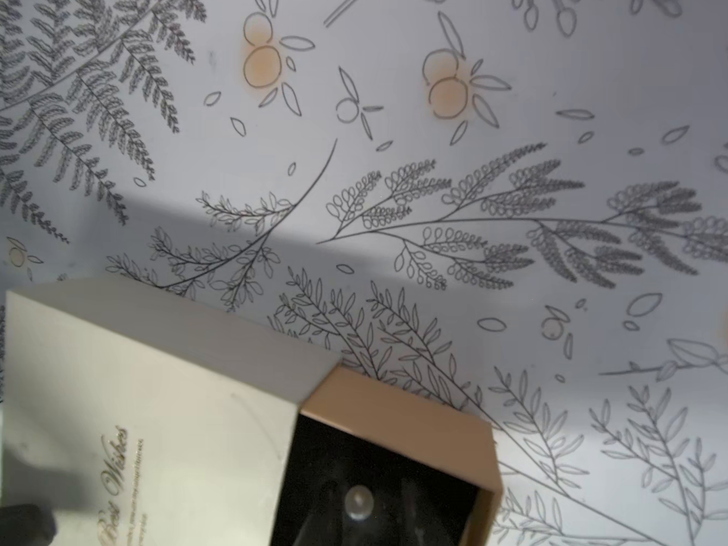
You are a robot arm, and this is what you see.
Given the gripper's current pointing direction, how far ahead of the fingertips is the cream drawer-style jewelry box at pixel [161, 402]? 0.5 inches
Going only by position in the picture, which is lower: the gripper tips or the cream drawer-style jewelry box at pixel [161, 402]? The gripper tips
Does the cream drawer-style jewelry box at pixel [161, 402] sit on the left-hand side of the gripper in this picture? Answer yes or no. Yes
